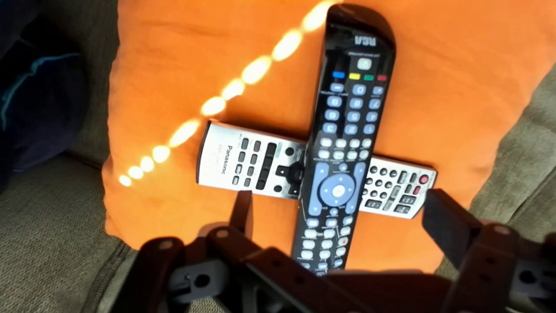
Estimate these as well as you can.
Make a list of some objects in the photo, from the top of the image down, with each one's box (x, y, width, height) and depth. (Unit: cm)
1. orange pillow: [103, 0, 453, 272], 22.1 cm
2. black remote control: [292, 4, 103, 272], 17.6 cm
3. dark blue fabric: [0, 17, 88, 169], 35.0 cm
4. silver remote control: [196, 120, 109, 80], 22.7 cm
5. silver remote control: [359, 155, 78, 64], 25.5 cm

